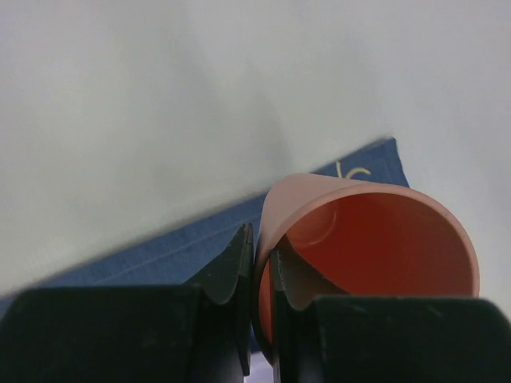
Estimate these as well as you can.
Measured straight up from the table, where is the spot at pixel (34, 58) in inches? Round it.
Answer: Measured up from the table, the spot at pixel (34, 58) is at 0 inches.
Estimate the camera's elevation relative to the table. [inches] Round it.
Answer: The camera is 13 inches above the table.
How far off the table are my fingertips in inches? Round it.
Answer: The fingertips are 7 inches off the table.
